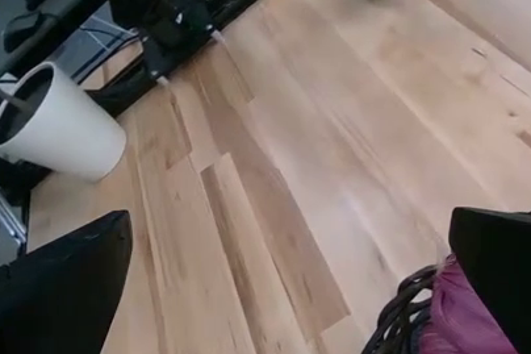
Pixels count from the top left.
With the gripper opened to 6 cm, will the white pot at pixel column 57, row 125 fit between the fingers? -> no
